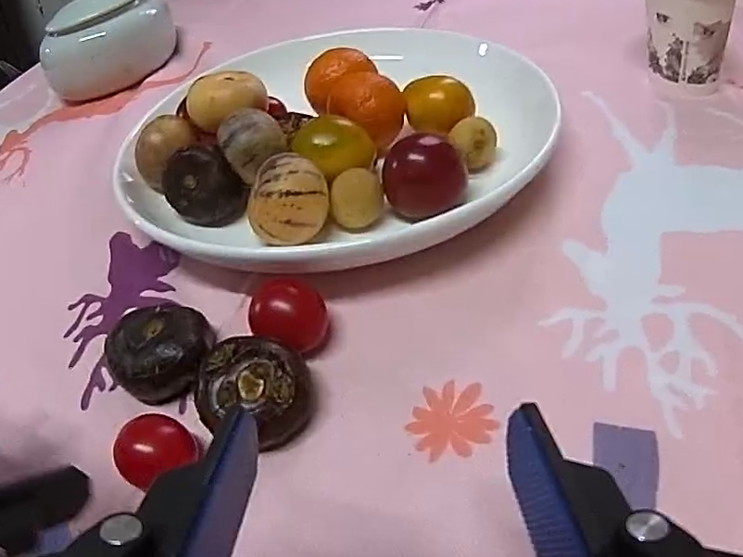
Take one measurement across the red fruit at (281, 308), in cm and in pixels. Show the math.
Real size ≈ 3.3 cm
Endpoints: (251, 297), (328, 327)
Apparent size = √((328 - 251)² + (327 - 297)²) = 83 px
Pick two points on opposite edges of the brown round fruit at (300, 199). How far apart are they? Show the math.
Real size ≈ 3.6 cm
Endpoints: (249, 199), (329, 199)
Apparent size = 329 - 249 = 80 px
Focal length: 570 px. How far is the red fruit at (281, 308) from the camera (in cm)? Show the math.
Depth = focal length × real size / apparent size = 570 × 3.3 / 83 = 22.7 cm
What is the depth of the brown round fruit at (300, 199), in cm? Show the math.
Depth = focal length × real size / apparent size = 570 × 3.6 / 80 = 25.6 cm
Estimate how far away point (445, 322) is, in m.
0.23
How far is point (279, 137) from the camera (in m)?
0.27
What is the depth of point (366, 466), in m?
0.19
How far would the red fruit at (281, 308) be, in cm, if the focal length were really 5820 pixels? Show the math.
Depth = focal length × real size / apparent size = 5820 × 3.3 / 83 = 231.4 cm
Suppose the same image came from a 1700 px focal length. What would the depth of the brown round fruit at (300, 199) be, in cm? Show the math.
Depth = focal length × real size / apparent size = 1700 × 3.6 / 80 = 76.5 cm
